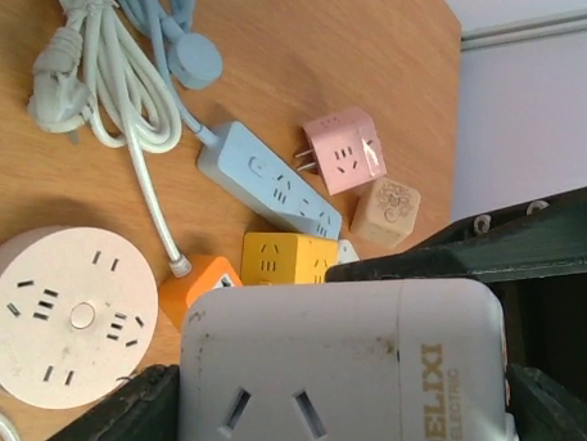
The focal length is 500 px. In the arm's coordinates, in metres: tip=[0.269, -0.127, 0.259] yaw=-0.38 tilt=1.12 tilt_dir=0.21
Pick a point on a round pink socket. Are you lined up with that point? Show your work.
Round pink socket: pixel (55, 316)
Going straight down, the gripper lands: left of the picture
Gap right in the picture: about 0.069 m
Gap up in the picture: about -0.009 m
Picture right, in the arm's axes = (cos(yaw), sin(yaw)) = (cos(-0.38), sin(-0.38)) = (0.929, -0.371)
Picture up, in the arm's axes = (-sin(yaw), cos(yaw)) = (0.371, 0.929)
Move = gap right * picture right + gap up * picture up = 0.069 * (0.929, -0.371) + (-0.009) * (0.371, 0.929) = (0.061, -0.034) m
Goal = tip + move = (0.269, -0.127) + (0.061, -0.034) = (0.330, -0.161) m
Length of the move = sqrt(0.061^2 + (-0.034)^2) = 0.070 m
Lined up (within 0.02 m)? 0.070 >= 0.02, so no
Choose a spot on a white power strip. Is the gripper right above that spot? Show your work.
White power strip: pixel (319, 355)
Going straight down, the gripper lands: left of the picture
Gap right in the picture: about -0.015 m, ignoring height (the point only appears right of the landing spot because of the viewpoint)
Gap up in the picture: about 0.011 m
Picture right, in the arm's axes = (cos(yaw), sin(yaw)) = (cos(-0.38), sin(-0.38)) = (0.929, -0.371)
Picture up, in the arm's axes = (-sin(yaw), cos(yaw)) = (0.371, 0.929)
Move = gap right * picture right + gap up * picture up = -0.015 * (0.929, -0.371) + 0.011 * (0.371, 0.929) = (-0.010, 0.016) m
Goal = tip + move = (0.269, -0.127) + (-0.010, 0.016) = (0.259, -0.111) m
Length of the move = sqrt((-0.010)^2 + 0.016^2) = 0.019 m
Lined up (within 0.02 m)? 0.019 < 0.02, so yes
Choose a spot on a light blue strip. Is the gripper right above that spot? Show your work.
Light blue strip: pixel (270, 179)
Going straight down, the gripper lands: left of the picture
Gap right in the picture: about 0.241 m
Gap up in the picture: about 0.087 m
Picture right, in the arm's axes = (cos(yaw), sin(yaw)) = (cos(-0.38), sin(-0.38)) = (0.929, -0.371)
Picture up, in the arm's axes = (-sin(yaw), cos(yaw)) = (0.371, 0.929)
Move = gap right * picture right + gap up * picture up = 0.241 * (0.929, -0.371) + 0.087 * (0.371, 0.929) = (0.256, -0.009) m
Goal = tip + move = (0.269, -0.127) + (0.256, -0.009) = (0.525, -0.136) m
Length of the move = sqrt(0.256^2 + (-0.009)^2) = 0.256 m
Lined up (within 0.02 m)? 0.256 >= 0.02, so no
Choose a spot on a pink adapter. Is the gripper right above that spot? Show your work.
Pink adapter: pixel (342, 149)
Going straight down, the gripper lands: left of the picture
Gap right in the picture: about 0.303 m
Gap up in the picture: about 0.119 m
Picture right, in the arm's axes = (cos(yaw), sin(yaw)) = (cos(-0.38), sin(-0.38)) = (0.929, -0.371)
Picture up, in the arm's axes = (-sin(yaw), cos(yaw)) = (0.371, 0.929)
Move = gap right * picture right + gap up * picture up = 0.303 * (0.929, -0.371) + 0.119 * (0.371, 0.929) = (0.326, -0.002) m
Goal = tip + move = (0.269, -0.127) + (0.326, -0.002) = (0.595, -0.129) m
Length of the move = sqrt(0.326^2 + (-0.002)^2) = 0.326 m
Lined up (within 0.02 m)? 0.326 >= 0.02, so no
